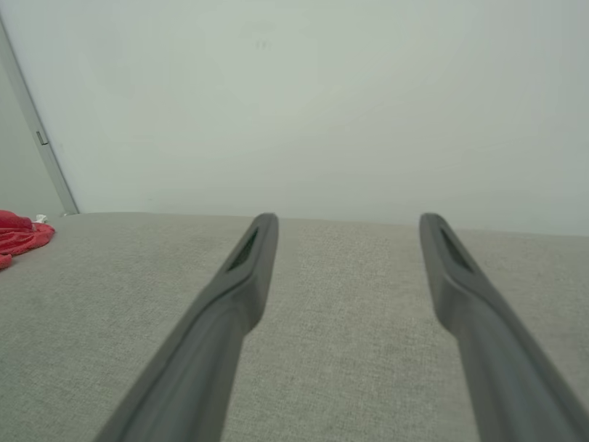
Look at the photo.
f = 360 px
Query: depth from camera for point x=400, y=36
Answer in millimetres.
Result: 538 millimetres
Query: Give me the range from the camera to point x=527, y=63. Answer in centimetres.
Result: 47.8 centimetres
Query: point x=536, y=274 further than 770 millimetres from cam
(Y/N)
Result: N
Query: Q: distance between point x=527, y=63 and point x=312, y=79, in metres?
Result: 0.353 metres
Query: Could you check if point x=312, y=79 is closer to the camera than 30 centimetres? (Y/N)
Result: N
